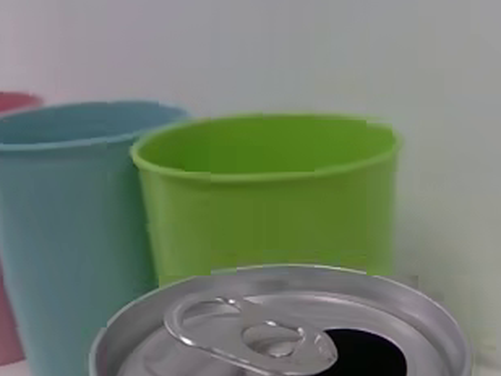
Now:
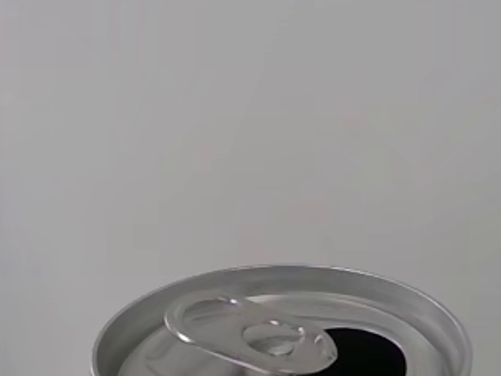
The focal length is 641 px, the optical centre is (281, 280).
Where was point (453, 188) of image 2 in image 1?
out of view
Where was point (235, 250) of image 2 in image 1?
out of view
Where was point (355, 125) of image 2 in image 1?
out of view
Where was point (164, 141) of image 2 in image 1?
out of view
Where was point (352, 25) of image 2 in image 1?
out of view
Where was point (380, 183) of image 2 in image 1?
out of view
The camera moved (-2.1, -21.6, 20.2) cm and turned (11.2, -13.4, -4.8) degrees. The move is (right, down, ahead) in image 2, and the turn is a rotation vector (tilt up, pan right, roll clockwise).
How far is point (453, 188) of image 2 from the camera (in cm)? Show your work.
In image 1: out of view, so can't triangulate
Estimated depth ≈ 38.7 cm
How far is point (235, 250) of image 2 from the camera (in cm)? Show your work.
In image 1: out of view, so can't triangulate
Estimated depth ≈ 53.7 cm
